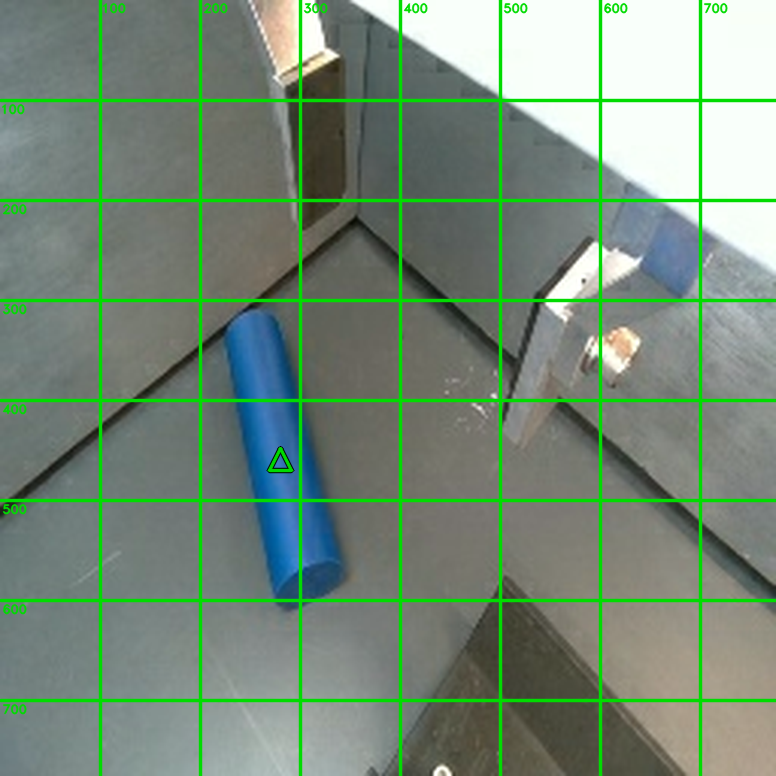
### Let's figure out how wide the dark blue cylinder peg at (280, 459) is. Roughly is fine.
approximately 4 centimetres

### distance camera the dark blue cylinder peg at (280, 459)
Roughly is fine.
approximately 28 centimetres

